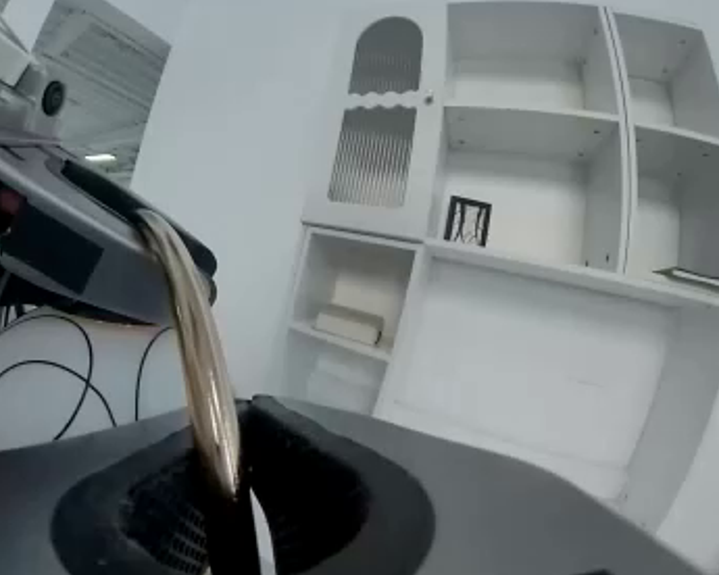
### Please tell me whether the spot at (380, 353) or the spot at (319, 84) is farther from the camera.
The spot at (319, 84)

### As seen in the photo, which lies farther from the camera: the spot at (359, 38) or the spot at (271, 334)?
The spot at (271, 334)

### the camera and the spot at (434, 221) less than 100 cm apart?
Yes

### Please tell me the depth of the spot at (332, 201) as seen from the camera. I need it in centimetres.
73.5 cm

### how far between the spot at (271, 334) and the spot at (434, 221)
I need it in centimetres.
64.4 cm

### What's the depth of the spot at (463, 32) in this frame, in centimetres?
75.1 cm

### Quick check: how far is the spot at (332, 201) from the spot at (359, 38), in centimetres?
47.0 cm

